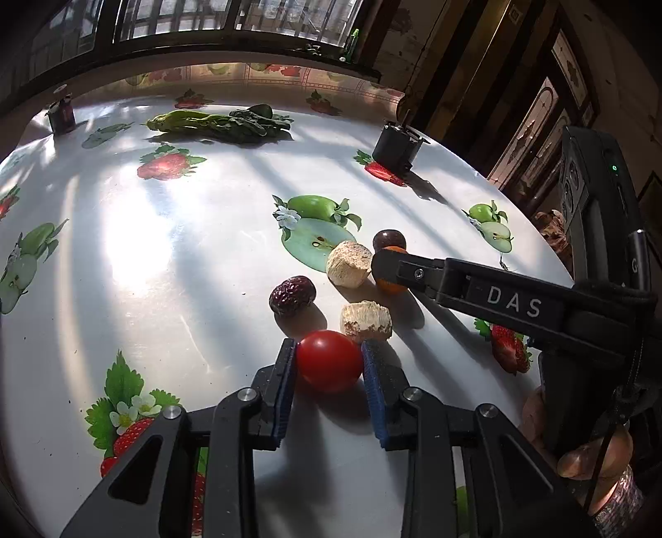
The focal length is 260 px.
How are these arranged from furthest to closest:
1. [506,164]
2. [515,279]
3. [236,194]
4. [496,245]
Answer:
1. [506,164]
2. [496,245]
3. [236,194]
4. [515,279]

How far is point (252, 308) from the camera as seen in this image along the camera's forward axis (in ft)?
0.455

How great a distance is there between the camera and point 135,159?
193 millimetres

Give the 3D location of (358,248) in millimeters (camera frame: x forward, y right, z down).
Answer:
(166, 19, -20)

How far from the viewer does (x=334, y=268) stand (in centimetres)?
16.3

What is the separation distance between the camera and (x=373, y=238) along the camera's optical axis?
195 millimetres

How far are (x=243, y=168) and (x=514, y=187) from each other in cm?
340.9

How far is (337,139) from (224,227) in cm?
26.6

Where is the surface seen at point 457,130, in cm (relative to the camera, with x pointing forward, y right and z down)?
(101.7, 64.9, -75.9)

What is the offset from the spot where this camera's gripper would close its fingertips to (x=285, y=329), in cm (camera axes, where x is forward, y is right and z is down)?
(0.7, -2.4, -0.7)

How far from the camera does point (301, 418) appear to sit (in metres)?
0.110

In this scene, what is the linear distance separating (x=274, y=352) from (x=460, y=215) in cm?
30.0

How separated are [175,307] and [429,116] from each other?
142.7 centimetres

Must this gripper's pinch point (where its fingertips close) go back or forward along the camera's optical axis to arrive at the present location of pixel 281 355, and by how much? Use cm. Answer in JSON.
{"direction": "back", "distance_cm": 2.5}

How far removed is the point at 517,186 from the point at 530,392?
11.327 ft

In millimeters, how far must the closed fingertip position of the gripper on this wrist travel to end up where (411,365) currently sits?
56

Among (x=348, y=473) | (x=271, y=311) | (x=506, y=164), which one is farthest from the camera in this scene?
(x=506, y=164)

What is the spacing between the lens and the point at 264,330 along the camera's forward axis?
133 millimetres

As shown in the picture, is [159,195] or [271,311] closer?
[271,311]

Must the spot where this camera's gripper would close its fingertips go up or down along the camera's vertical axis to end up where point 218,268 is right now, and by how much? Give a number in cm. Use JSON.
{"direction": "up", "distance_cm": 4.1}

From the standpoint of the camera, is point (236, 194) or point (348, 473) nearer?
point (348, 473)

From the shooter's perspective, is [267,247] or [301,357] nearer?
[301,357]

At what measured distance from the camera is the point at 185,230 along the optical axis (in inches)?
6.18

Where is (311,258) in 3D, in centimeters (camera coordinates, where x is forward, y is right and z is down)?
(17.6, -1.3, -1.5)

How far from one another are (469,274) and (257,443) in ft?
0.300

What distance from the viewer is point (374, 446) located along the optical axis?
0.109 meters

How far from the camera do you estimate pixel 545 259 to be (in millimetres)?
263
